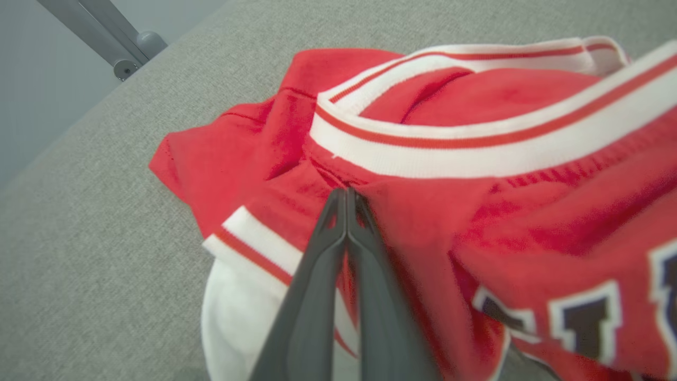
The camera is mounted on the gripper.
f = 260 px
sensor-to-spot at 385,45 distance:
16 cm.
the spot at 461,16 range from camera:
17 cm.
the spot at 527,35 depth value:
16 cm.
distance from camera to the spot at 418,26:
16 cm.
